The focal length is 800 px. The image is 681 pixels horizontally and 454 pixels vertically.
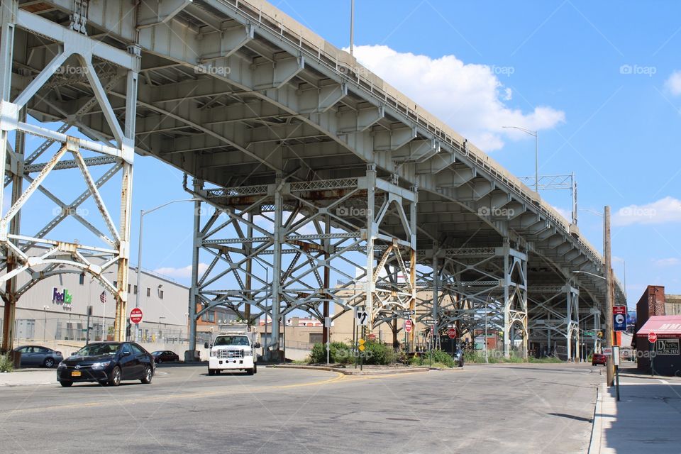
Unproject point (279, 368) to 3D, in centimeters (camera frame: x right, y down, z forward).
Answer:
(-300, 700, 3953)

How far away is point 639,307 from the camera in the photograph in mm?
57250

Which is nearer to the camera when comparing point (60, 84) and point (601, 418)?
point (601, 418)

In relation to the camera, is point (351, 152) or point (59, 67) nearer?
point (59, 67)

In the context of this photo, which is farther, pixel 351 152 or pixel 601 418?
pixel 351 152

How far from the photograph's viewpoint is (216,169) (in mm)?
51438

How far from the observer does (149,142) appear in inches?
1778

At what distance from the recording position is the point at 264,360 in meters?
47.2

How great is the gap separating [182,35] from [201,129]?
30.6ft

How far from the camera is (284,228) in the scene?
47.9m

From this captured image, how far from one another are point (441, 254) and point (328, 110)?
3118cm

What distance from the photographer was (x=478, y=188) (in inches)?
2178

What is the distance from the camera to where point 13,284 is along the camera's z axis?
32.3 metres

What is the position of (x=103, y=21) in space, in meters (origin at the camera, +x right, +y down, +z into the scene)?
(-8.20, -7.10, 27.64)

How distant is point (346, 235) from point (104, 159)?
1901 cm

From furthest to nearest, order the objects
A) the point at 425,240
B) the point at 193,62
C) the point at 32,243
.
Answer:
the point at 425,240 → the point at 193,62 → the point at 32,243

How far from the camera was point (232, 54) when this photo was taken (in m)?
32.7

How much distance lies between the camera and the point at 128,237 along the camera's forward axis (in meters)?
27.2

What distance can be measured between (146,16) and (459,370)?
86.0 feet

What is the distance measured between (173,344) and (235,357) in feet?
139

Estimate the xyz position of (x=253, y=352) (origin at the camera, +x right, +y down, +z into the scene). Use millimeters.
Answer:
(-3536, 5123, 32531)

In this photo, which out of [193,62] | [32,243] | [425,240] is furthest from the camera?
[425,240]

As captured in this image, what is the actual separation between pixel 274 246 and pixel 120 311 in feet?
66.6
